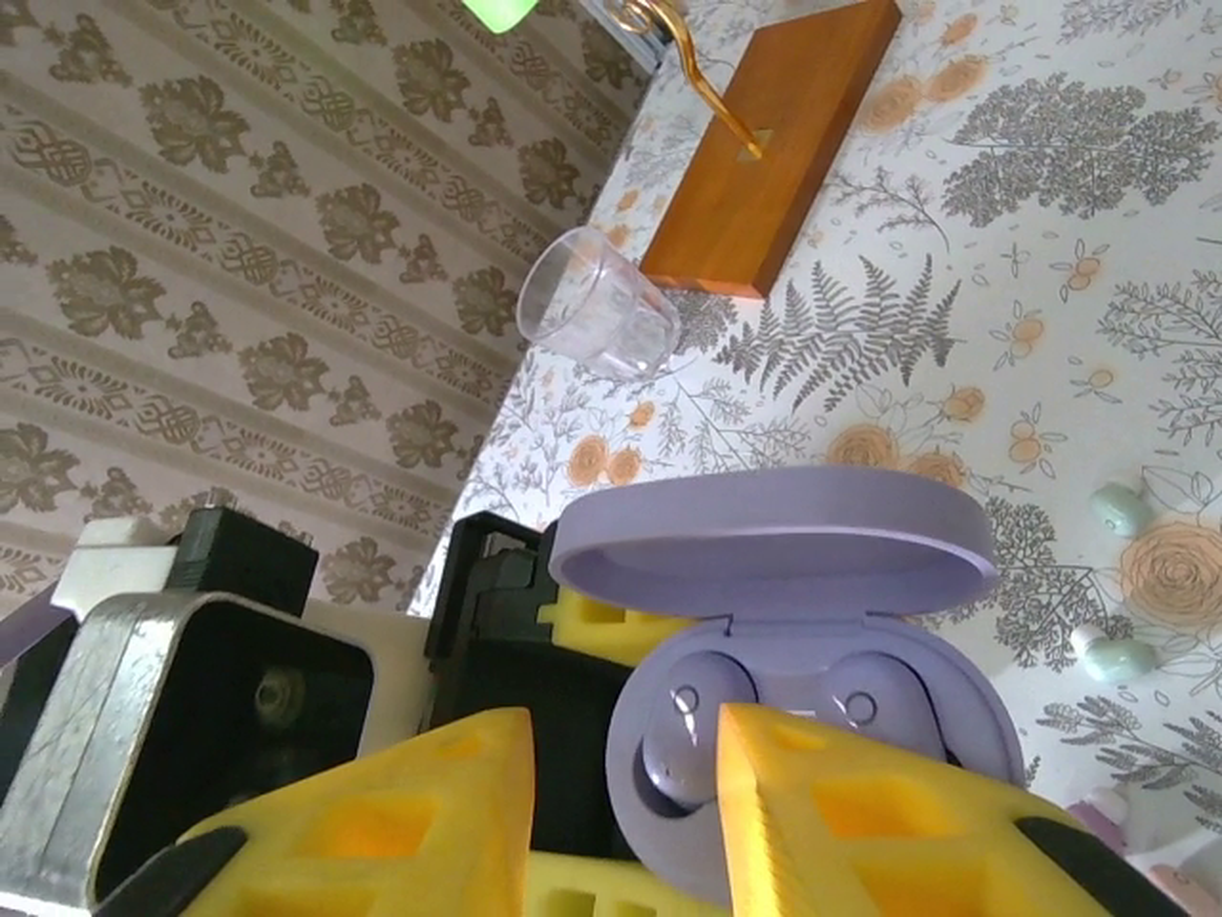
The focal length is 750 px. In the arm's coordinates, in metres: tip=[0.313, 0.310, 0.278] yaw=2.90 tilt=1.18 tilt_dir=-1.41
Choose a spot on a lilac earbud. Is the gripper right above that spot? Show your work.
Lilac earbud: at (707, 679)
Spot straight below the gripper: (1148, 859)
Offset right in the picture ≈ -0.002 m
Offset up in the picture ≈ 0.013 m
Picture right, in the arm's axes = (cos(yaw), sin(yaw)) = (cos(2.90), sin(2.90)) = (-0.971, 0.239)
Picture up, in the arm's axes = (-sin(yaw), cos(yaw)) = (-0.239, -0.971)
Move = offset right × picture right + offset up × picture up = -0.002 × (-0.971, 0.239) + 0.013 × (-0.239, -0.971) = (-0.001, -0.013) m
Target = tip + move = (0.313, 0.310) + (-0.001, -0.013) = (0.312, 0.297) m
Distance to move = √((-0.001)² + (-0.013)²) = 0.013 m
Lined up (within 0.02 m)? 0.013 < 0.02, so yes
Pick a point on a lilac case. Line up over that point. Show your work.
Lilac case: at (799, 562)
Spot straight below the gripper: (1148, 859)
Offset right in the picture ≈ 0.017 m, after correcting for the viewing angle (in raw pixels, the point is left of the landing spot)
Offset up in the picture ≈ 0.026 m
Picture right, in the arm's axes = (cos(yaw), sin(yaw)) = (cos(2.90), sin(2.90)) = (-0.971, 0.239)
Picture up, in the arm's axes = (-sin(yaw), cos(yaw)) = (-0.239, -0.971)
Move = offset right × picture right + offset up × picture up = 0.017 × (-0.971, 0.239) + 0.026 × (-0.239, -0.971) = (-0.023, -0.021) m
Target = tip + move = (0.313, 0.310) + (-0.023, -0.021) = (0.290, 0.289) m
Distance to move = √((-0.023)² + (-0.021)²) = 0.031 m
Lined up before the move (within 0.02 m)? 0.031 ≥ 0.02, so no
